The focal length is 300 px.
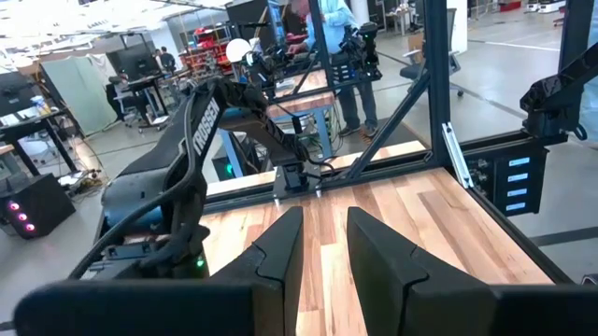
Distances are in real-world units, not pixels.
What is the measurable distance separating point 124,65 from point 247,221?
17.857ft

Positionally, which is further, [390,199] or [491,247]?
[390,199]

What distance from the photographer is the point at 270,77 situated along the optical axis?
2.047 metres

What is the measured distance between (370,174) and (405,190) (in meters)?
0.108

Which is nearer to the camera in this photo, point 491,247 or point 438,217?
point 491,247

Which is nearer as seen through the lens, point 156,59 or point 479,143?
point 479,143

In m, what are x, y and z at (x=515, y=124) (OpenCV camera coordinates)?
(1.956, -0.424, 2.734)

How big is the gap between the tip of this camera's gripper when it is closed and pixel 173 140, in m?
0.247

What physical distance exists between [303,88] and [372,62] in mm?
477

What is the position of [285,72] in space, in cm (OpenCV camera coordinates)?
(-12.5, -79.9, 244.9)

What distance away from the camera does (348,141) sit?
324.3cm

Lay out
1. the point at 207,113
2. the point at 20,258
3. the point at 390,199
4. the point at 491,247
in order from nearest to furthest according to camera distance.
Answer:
1. the point at 207,113
2. the point at 491,247
3. the point at 390,199
4. the point at 20,258

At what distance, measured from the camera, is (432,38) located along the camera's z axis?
2.084ft

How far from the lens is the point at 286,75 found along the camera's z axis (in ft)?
8.011

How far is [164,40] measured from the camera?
16.794 feet

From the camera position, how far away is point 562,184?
6.759 ft

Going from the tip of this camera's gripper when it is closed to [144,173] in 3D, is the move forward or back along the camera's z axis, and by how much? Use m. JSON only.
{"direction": "forward", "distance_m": 0.152}

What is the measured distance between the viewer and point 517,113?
9.535ft

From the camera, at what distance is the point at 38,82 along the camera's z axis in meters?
4.205

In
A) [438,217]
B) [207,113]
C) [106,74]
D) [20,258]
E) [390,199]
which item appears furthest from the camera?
[106,74]

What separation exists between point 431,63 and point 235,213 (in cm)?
58.8

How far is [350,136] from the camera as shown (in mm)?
3348

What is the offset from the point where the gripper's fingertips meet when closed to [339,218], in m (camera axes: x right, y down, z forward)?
(0.074, 0.086, 0.552)

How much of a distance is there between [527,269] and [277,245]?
514 mm

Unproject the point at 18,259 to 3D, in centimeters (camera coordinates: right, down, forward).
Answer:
(-277.4, 86.5, 294.2)

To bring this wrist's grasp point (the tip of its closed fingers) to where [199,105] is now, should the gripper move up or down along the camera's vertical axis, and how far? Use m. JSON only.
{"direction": "up", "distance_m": 0.096}

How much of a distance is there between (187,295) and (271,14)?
3.424 meters
